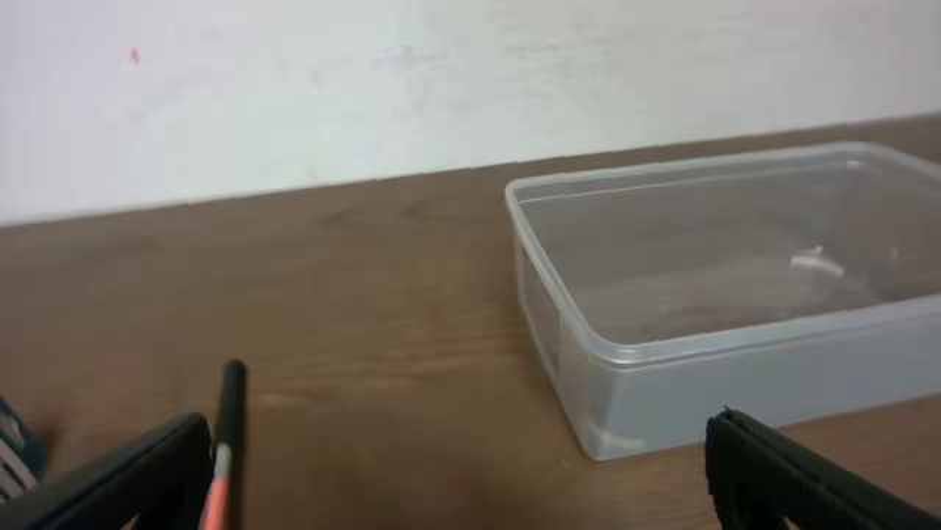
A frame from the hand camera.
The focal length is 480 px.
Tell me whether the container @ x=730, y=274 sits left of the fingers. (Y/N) N.
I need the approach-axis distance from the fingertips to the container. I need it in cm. Approx. 29.7 centimeters.
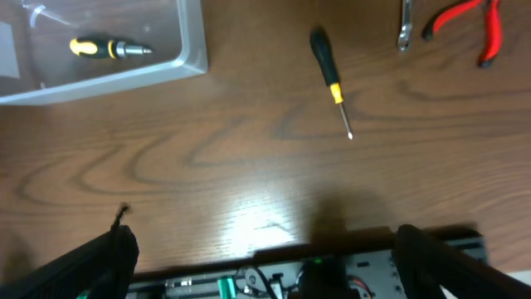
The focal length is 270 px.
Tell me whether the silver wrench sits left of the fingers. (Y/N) N.
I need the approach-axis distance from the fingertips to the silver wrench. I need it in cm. Approx. 29.6 centimeters.
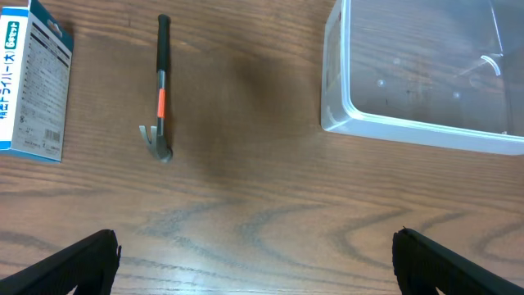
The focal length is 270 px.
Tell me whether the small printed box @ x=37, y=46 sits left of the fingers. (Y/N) Y.
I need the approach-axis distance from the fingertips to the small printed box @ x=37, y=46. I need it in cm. Approx. 19.8 centimeters.
